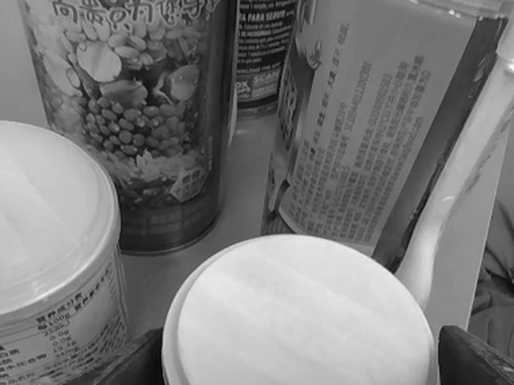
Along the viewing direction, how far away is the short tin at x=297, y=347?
Approx. 4.8 inches
